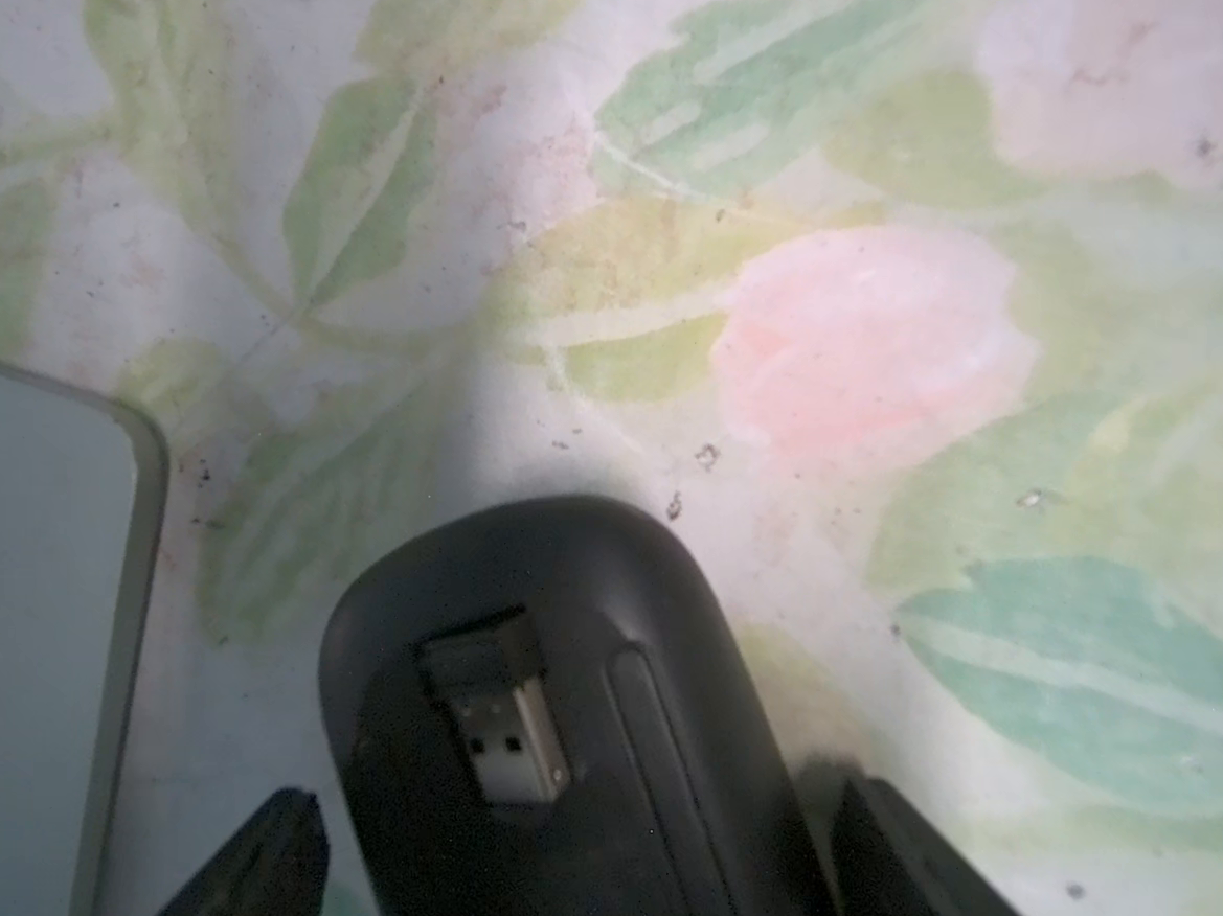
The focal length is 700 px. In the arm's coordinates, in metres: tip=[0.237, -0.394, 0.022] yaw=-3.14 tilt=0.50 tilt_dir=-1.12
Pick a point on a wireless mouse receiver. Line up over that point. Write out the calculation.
Wireless mouse receiver: at (502, 723)
Where the gripper would land: (581, 796)
Offset right in the image ≈ -0.004 m
Offset up in the image ≈ 0.018 m
Image right, in the arm's axes = (cos(yaw), sin(yaw)) = (cos(-3.14), sin(-3.14)) = (-1.000, -0.002)
Image up, in the arm's axes = (-sin(yaw), cos(yaw)) = (0.002, -1.000)
Move = offset right × image right + offset up × image up = -0.004 × (-1.000, -0.002) + 0.018 × (0.002, -1.000) = (0.004, -0.018) m
New position = tip + move = (0.237, -0.394) + (0.004, -0.018) = (0.241, -0.412) m
Length of the move = √(0.004² + (-0.018)²) = 0.018 m
Already lined up (within 0.02 m)? 0.018 < 0.02, so yes
